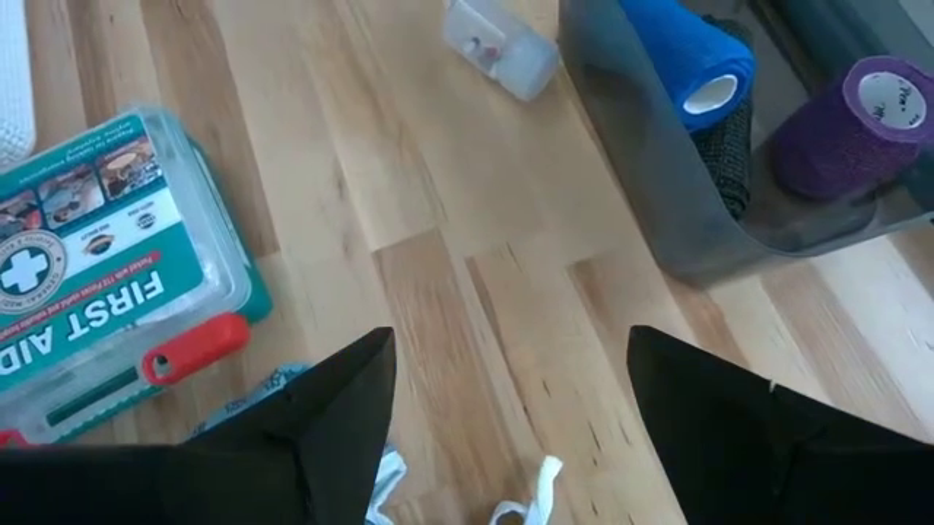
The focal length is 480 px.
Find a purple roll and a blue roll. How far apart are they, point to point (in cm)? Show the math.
Purple roll: pixel (855, 124), depth ≈ 20.1 cm
Blue roll: pixel (686, 54), depth ≈ 19.1 cm
Difference across the image ≈ 8.1 cm
Depth difference = 20.1 - 19.1 = 1.0 cm
Distance = √(difference across the image² + depth difference²) = √(8.1² + 1.0²) = 8.2 cm
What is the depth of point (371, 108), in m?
0.27
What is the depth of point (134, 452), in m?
0.04
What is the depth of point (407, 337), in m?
0.23
